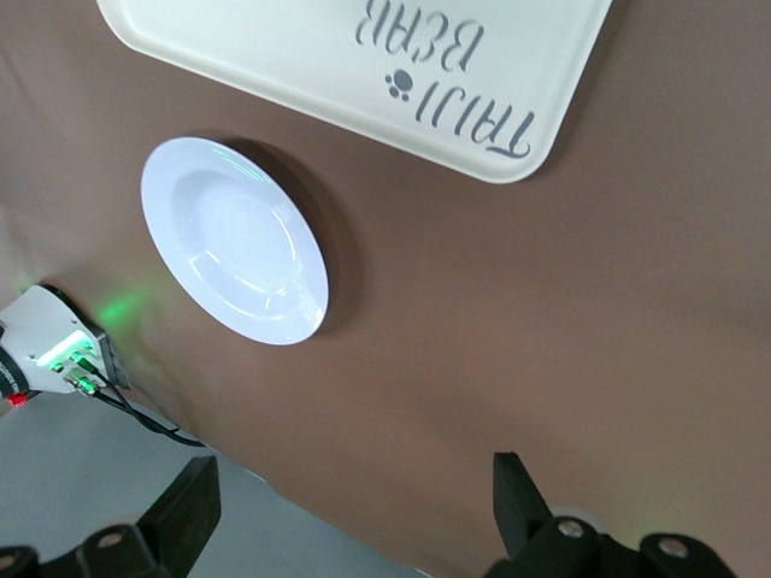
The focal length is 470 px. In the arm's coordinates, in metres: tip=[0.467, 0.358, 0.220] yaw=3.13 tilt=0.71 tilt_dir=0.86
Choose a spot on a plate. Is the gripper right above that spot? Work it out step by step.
Plate: pixel (234, 240)
Going straight down, the gripper lands at: (524, 207)
Gap right in the picture ≈ -0.276 m
Gap up in the picture ≈ -0.093 m
Picture right, in the arm's axes = (cos(yaw), sin(yaw)) = (cos(3.13), sin(3.13)) = (-1.000, 0.012)
Picture up, in the arm's axes = (-sin(yaw), cos(yaw)) = (-0.012, -1.000)
Move = gap right × picture right + gap up × picture up = -0.276 × (-1.000, 0.012) + (-0.093) × (-0.012, -1.000) = (0.277, 0.090) m
Target = tip + move = (0.467, 0.358) + (0.277, 0.090) = (0.744, 0.448) m
Distance to move = √(0.277² + 0.090²) = 0.291 m
Lined up (within 0.02 m)? 0.291 ≥ 0.02, so no
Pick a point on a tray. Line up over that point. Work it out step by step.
Tray: pixel (461, 83)
Going straight down, the gripper lands at: (524, 207)
Gap right in the picture ≈ -0.051 m
Gap up in the picture ≈ 0.076 m
Picture right, in the arm's axes = (cos(yaw), sin(yaw)) = (cos(3.13), sin(3.13)) = (-1.000, 0.012)
Picture up, in the arm's axes = (-sin(yaw), cos(yaw)) = (-0.012, -1.000)
Move = gap right × picture right + gap up × picture up = -0.051 × (-1.000, 0.012) + 0.076 × (-0.012, -1.000) = (0.050, -0.077) m
Target = tip + move = (0.467, 0.358) + (0.050, -0.077) = (0.517, 0.281) m
Distance to move = √(0.050² + (-0.077)²) = 0.092 m
Lined up before the move (within 0.02 m)? 0.092 ≥ 0.02, so no
